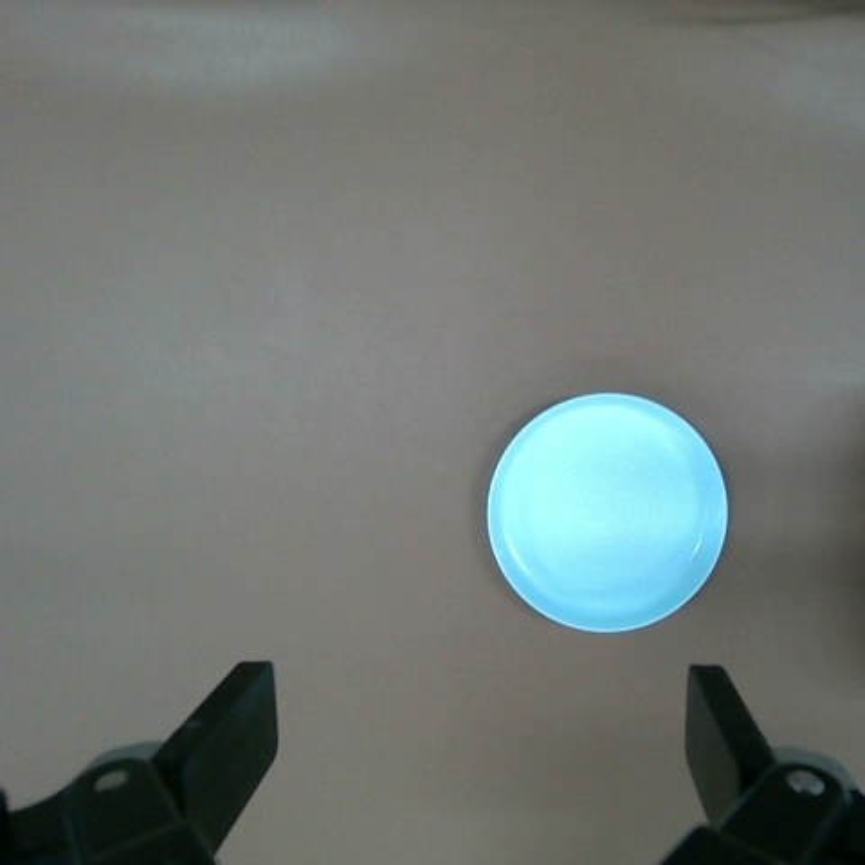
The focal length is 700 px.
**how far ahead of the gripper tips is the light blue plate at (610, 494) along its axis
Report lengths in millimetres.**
392

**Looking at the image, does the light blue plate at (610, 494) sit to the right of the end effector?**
yes

